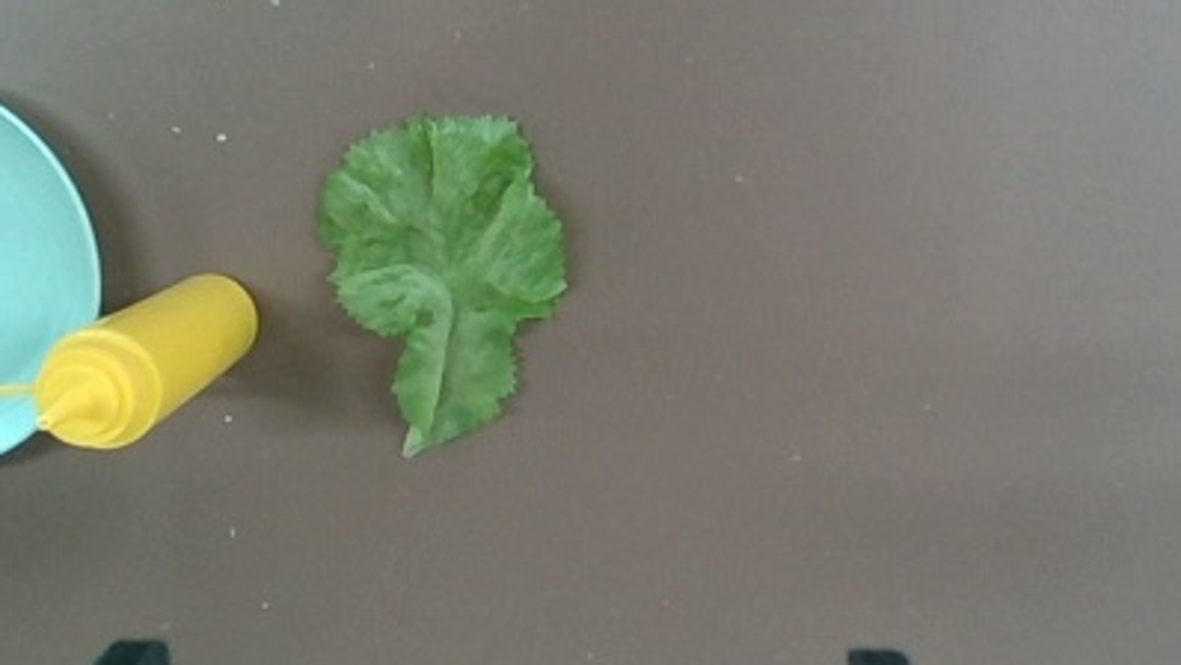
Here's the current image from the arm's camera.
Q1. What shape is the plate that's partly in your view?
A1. Round.

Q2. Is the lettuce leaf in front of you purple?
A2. No, it's green.

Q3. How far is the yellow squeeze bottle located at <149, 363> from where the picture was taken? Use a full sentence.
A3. From the viewpoint of this photo, the yellow squeeze bottle located at <149, 363> is 44.1 cm away.

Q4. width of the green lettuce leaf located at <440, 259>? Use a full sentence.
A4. A grasp on the green lettuce leaf located at <440, 259> requires a jaw opening of about 11.1 cm.

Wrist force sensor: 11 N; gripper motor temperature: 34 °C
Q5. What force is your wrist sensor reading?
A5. 11 N.

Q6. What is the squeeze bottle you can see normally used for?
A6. Dispensing sauces like mustard.

